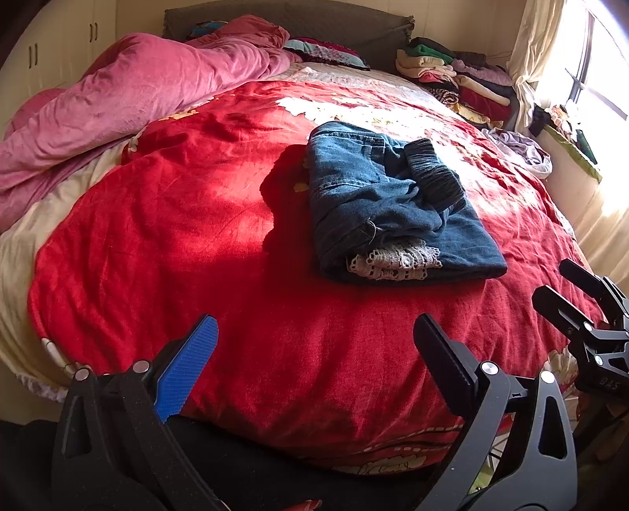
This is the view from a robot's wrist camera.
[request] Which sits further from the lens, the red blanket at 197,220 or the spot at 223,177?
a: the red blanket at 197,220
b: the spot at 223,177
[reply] b
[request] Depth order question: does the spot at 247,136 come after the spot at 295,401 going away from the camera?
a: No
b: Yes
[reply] b
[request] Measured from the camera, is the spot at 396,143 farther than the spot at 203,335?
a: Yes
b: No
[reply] a
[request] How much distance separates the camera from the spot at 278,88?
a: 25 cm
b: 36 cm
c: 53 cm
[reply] c
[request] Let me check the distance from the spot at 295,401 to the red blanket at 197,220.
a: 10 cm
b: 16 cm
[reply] b
